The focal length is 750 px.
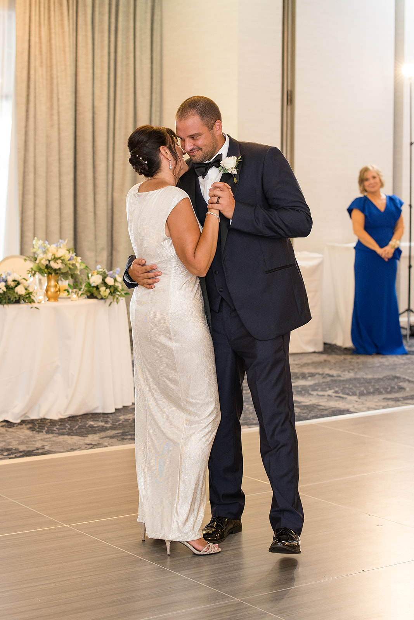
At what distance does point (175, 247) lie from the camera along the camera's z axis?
2.56m

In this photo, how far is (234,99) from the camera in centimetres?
762

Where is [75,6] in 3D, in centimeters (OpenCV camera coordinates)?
(-146, -337, 833)

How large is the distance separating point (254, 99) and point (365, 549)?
5.85 m

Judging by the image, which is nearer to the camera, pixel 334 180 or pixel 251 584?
pixel 251 584

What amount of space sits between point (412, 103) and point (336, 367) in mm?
4117

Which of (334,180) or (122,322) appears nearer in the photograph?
(122,322)

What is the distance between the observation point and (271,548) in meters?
2.52

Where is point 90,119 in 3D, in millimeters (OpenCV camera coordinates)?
(-1323, -2161, 8508)

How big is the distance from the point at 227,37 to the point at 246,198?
5.61m

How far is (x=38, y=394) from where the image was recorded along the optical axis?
4.93 meters

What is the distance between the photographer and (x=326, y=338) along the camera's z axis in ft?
27.6

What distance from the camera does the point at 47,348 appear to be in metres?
4.90

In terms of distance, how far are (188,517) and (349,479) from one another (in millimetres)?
1188

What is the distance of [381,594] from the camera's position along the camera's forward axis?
233 centimetres

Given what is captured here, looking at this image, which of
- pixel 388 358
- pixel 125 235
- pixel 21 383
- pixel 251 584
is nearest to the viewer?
pixel 251 584

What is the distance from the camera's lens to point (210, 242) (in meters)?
2.52

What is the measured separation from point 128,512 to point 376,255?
5.12 meters

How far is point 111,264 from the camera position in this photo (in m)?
8.91

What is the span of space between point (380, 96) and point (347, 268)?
234 cm

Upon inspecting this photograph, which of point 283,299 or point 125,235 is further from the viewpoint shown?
point 125,235

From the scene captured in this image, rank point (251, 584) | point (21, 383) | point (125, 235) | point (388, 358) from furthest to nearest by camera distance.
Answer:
point (125, 235), point (388, 358), point (21, 383), point (251, 584)

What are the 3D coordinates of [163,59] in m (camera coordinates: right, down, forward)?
(-0.53, -3.01, 8.99)
